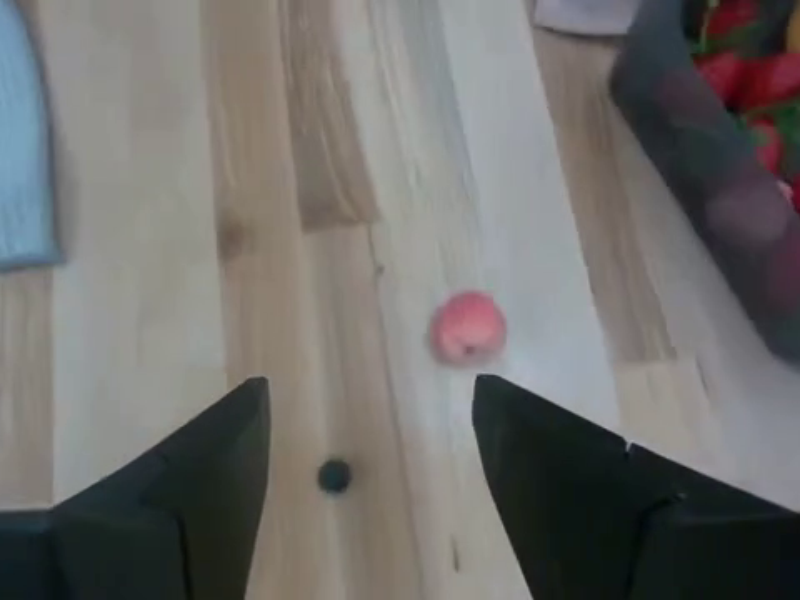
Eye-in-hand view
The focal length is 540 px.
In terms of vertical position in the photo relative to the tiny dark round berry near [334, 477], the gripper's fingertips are further up.
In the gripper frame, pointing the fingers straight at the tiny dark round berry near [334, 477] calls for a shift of 0.6 centimeters to the left and 9.9 centimeters down.
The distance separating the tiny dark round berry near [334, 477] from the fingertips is 14.2 centimeters.
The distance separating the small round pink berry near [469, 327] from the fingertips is 13.3 centimeters.
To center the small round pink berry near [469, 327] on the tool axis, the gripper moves 5.2 centimeters to the right and 3.5 centimeters down.
